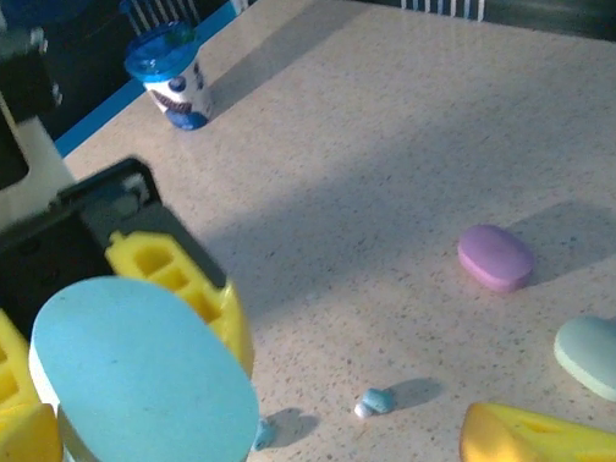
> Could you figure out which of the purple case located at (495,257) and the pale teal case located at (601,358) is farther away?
purple case
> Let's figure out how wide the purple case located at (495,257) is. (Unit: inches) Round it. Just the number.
2
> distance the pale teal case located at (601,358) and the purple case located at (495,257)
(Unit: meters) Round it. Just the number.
0.10
